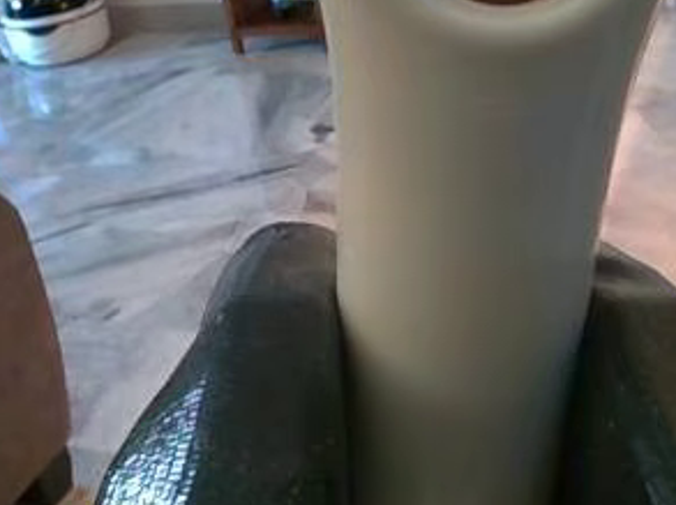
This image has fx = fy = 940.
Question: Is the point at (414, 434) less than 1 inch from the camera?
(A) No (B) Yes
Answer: A

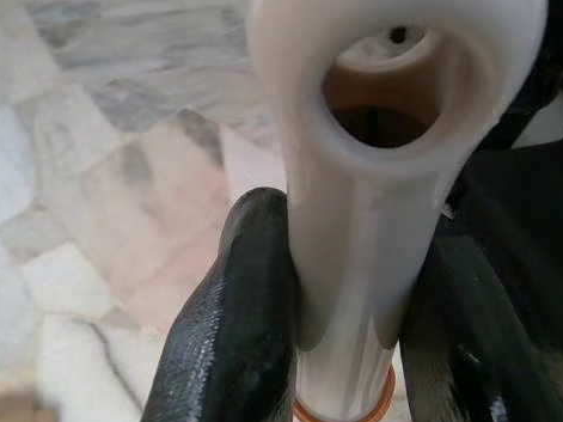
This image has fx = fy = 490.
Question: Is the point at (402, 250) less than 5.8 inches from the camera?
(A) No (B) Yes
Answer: B

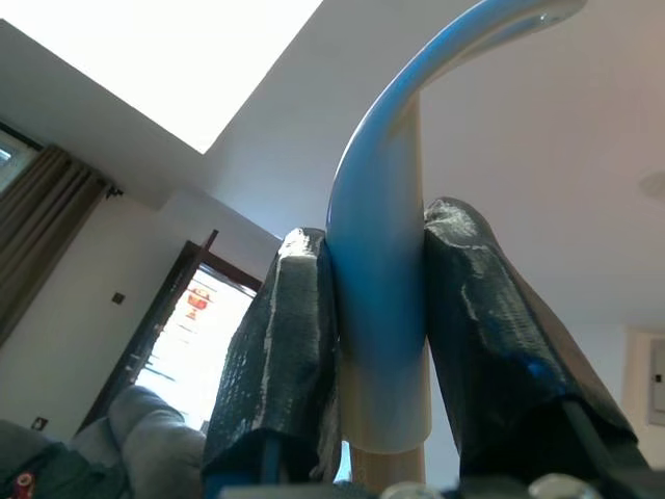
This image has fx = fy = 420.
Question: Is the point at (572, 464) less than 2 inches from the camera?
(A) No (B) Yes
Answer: A

